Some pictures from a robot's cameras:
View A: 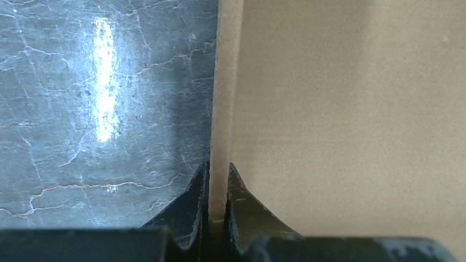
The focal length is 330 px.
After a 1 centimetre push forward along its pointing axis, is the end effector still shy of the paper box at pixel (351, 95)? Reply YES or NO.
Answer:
YES
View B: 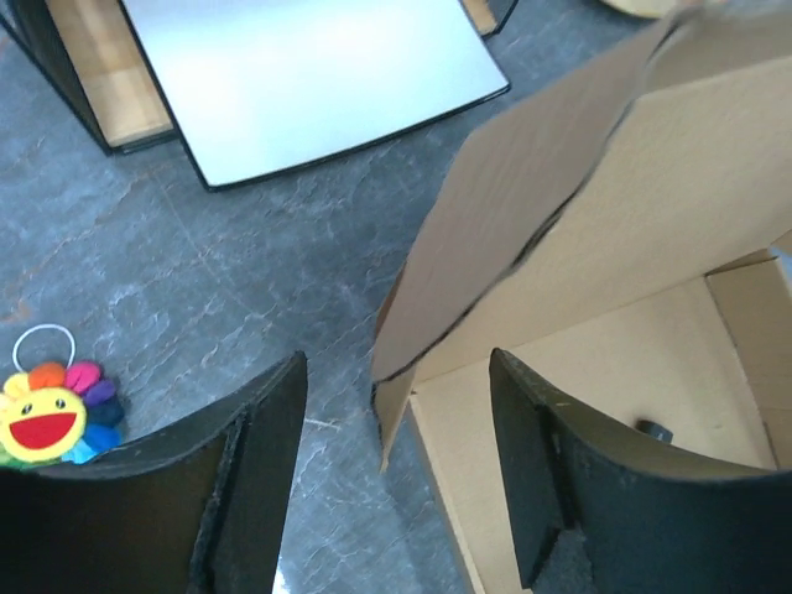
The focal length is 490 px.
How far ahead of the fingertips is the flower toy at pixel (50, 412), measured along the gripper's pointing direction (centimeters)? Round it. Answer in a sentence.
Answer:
That'd be 4 centimetres.
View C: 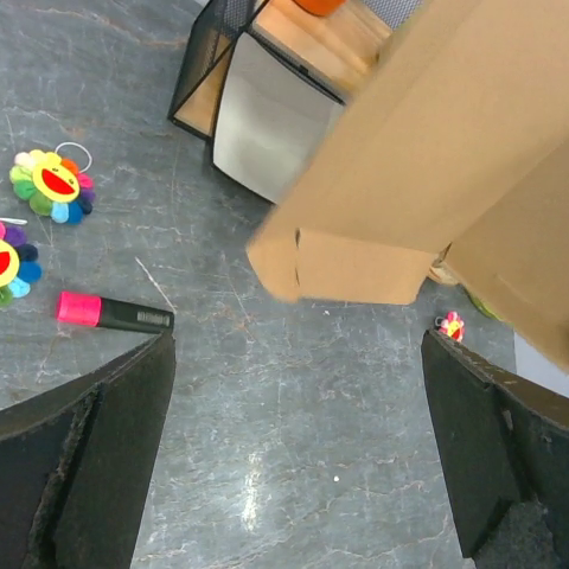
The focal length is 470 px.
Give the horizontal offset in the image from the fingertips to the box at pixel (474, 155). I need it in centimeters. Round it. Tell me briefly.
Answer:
Looks like 14 centimetres to the right.
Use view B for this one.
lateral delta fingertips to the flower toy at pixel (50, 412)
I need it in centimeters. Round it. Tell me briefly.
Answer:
19 centimetres to the left.
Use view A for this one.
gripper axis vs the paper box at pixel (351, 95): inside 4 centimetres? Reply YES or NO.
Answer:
NO
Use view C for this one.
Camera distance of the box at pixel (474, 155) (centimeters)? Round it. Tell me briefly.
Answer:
Roughly 36 centimetres from the viewpoint.
